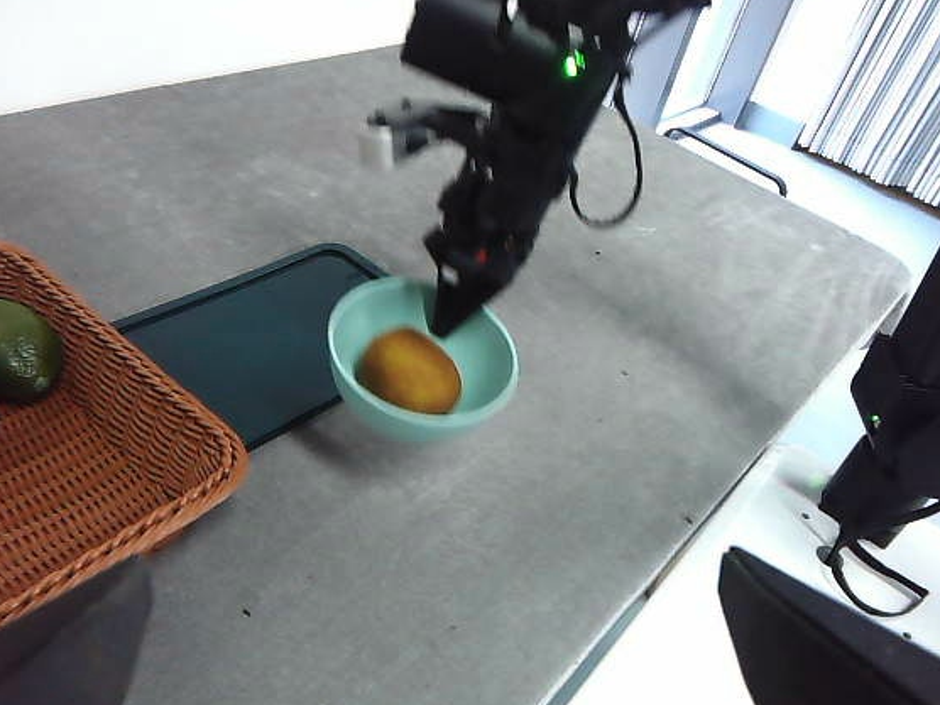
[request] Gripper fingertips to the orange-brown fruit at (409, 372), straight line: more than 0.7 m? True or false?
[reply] False.
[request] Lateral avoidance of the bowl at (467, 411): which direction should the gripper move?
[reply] Left.
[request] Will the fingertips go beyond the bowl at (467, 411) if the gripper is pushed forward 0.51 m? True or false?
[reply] True.
